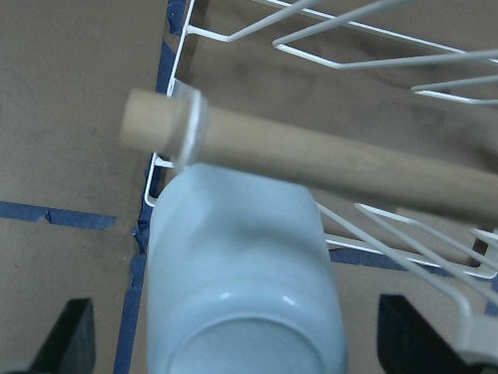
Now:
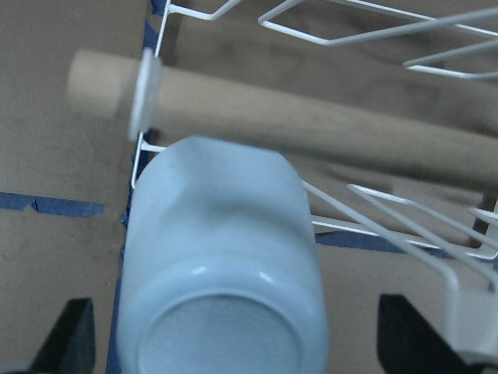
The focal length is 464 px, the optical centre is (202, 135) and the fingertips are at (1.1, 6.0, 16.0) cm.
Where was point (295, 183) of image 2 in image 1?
[311, 206]
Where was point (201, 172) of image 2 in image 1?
[224, 196]
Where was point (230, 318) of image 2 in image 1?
[257, 339]
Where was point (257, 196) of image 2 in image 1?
[279, 221]
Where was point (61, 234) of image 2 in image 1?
[73, 246]
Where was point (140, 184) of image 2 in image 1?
[160, 203]
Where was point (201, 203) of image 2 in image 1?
[226, 228]
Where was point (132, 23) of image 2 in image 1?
[150, 42]
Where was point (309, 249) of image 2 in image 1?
[328, 274]
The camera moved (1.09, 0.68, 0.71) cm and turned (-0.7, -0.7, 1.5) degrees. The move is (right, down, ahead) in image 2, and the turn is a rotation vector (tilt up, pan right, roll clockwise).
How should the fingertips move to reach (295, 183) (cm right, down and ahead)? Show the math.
In image 1: (311, 206)
Lens distortion: small
Corrected for the turn = (311, 206) rotated by (0.7, 0.7, -1.5) degrees = (319, 197)
Shift in x = 319 - 295 = 24 px
Pixels from centre = 319 - 202 = 117 px
Depth = (focal length × move right - pixels from centre × move ahead) / shift = (464 × 1.09 - 117 × 0.71) / 24 = (505.76 - 83.07) / 24 = 422.69 / 24 = 17.6 cm
Right of the camera = (x - centre x) × depth / focal length = (295 - 202) × 17.6 / 464 = 3.5 cm
Down from the camera = (y - centre y) × depth / focal length = (183 - 135) × 17.6 / 464 = 1.8 cm
Offset = (right, down, depth) - fingertips = (3.5, 1.8, 17.6) - (1.1, 6.0, 16.0) = (2.4, -4.2, 1.6) cm
Would closing now pinch that exact spot? no
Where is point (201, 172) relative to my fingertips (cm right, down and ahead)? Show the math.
In image 1: (224, 196)
Lens distortion: small
Corrected for the turn = (224, 196) rotated by (0.7, 0.7, -1.5) degrees = (231, 190)
Shift in x = 231 - 201 = 30 px
Pixels from centre = 231 - 202 = 29 px
Depth = (focal length × move right - pixels from centre × move ahead) / shift = (464 × 1.09 - 29 × 0.71) / 30 = (505.76 - 20.59) / 30 = 485.17 / 30 = 16.2 cm
Right of the camera = (x - centre x) × depth / focal length = (201 - 202) × 16.2 / 464 = 0.0 cm
Down from the camera = (y - centre y) × depth / focal length = (172 - 135) × 16.2 / 464 = 1.3 cm
Offset = (right, down, depth) - fingertips = (0.0, 1.3, 16.2) - (1.1, 6.0, 16.0) = (-1.1, -4.7, 0.2) cm
Would closing now pinch that exact spot? no
